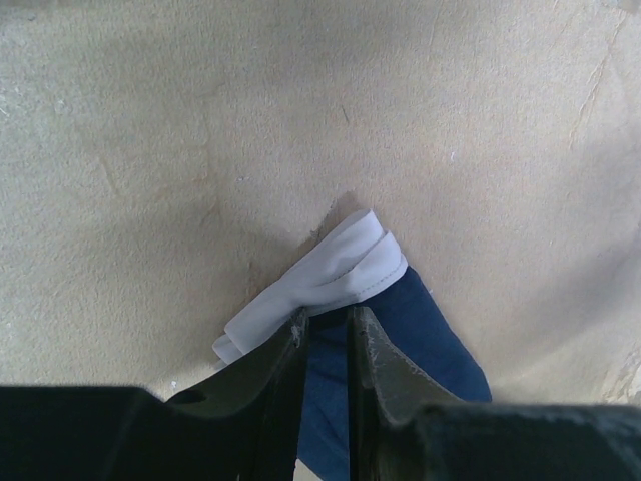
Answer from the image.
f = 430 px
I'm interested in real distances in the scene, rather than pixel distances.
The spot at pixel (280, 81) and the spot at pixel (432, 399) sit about 10.0 cm from each other.
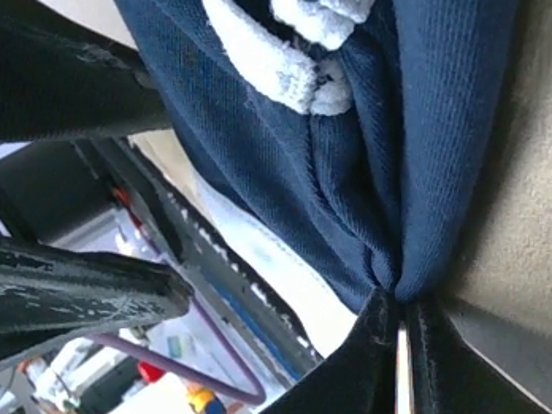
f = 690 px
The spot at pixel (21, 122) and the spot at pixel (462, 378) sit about 15.9 cm from each other.
